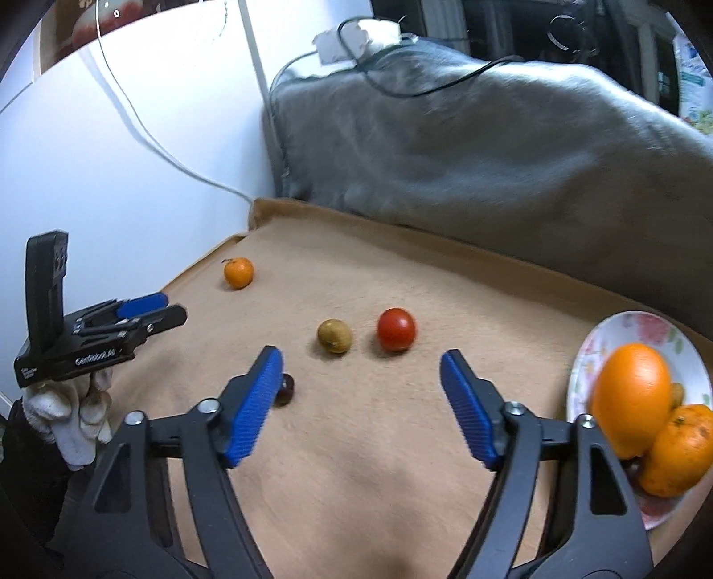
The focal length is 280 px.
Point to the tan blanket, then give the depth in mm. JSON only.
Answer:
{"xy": [357, 446], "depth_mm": 159}

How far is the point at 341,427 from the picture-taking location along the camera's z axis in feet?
0.562

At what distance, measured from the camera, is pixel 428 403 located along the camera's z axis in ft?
0.567

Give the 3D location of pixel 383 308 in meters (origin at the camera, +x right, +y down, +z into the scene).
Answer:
(0.022, 0.024, 0.243)

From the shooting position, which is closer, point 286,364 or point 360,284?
point 286,364

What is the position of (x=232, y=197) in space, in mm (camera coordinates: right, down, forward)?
(-186, -123, 362)

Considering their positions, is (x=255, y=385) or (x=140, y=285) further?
(x=140, y=285)

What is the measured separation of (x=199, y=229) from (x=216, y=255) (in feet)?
0.155

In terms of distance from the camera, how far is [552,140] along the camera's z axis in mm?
146

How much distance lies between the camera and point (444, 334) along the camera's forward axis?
21.1 centimetres

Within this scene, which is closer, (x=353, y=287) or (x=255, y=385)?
(x=255, y=385)

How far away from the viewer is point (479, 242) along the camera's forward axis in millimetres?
242

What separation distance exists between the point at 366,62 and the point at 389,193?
0.156 metres

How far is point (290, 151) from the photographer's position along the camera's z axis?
14.02 inches

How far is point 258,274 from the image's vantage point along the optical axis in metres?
0.316

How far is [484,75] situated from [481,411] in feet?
0.759

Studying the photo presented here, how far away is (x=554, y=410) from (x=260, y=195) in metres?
0.449

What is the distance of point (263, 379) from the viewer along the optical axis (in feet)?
0.295
